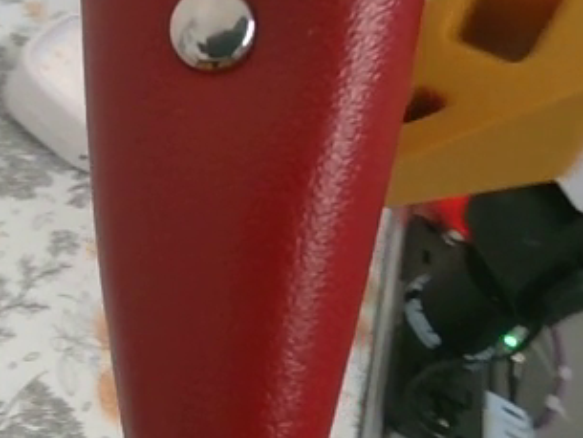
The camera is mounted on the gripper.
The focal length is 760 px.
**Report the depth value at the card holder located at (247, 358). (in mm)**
60 millimetres.

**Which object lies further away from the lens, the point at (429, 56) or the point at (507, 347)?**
The point at (507, 347).

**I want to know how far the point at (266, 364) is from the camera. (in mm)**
60 millimetres.

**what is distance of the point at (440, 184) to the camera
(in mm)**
108 millimetres.

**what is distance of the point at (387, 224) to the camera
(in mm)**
587 millimetres.

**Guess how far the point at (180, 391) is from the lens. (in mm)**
61 millimetres.

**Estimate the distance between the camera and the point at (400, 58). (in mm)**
64 millimetres.

